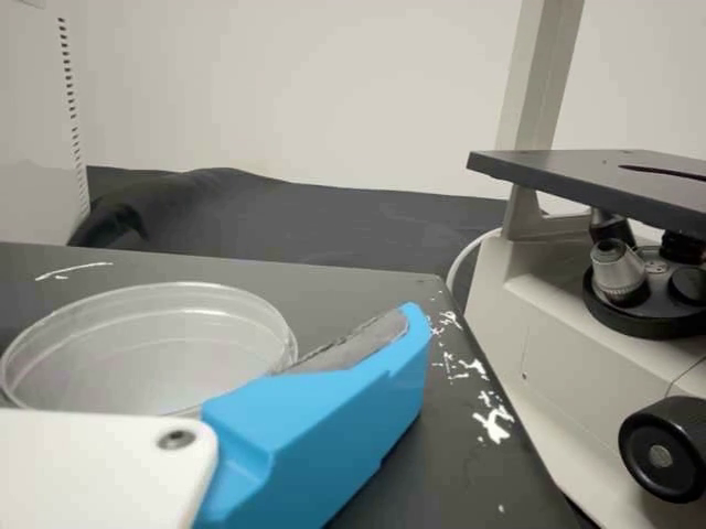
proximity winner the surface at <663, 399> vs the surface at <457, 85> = The surface at <663, 399>
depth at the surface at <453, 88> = 31 inches
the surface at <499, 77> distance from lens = 30 inches
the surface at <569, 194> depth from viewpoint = 10 inches
